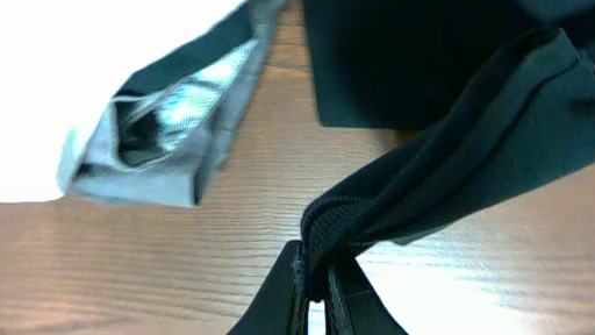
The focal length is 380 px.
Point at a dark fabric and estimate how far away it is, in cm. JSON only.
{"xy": [229, 34], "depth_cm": 20.5}
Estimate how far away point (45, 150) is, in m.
0.181
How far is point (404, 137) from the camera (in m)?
0.271
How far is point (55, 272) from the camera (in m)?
0.312
